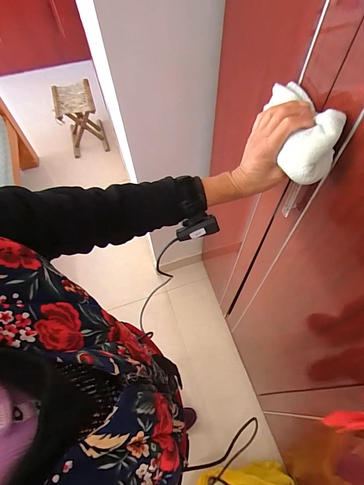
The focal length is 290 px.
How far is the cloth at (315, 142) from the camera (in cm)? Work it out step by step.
Edge pixels: (294, 82), (294, 183)
Actual span ≈ 13.3 cm
Apparent span = 183 − 82 = 101 px
Depth = focal length × actual span ÷ apparent span = 290 × 13.3 ÷ 101 = 38.2 cm
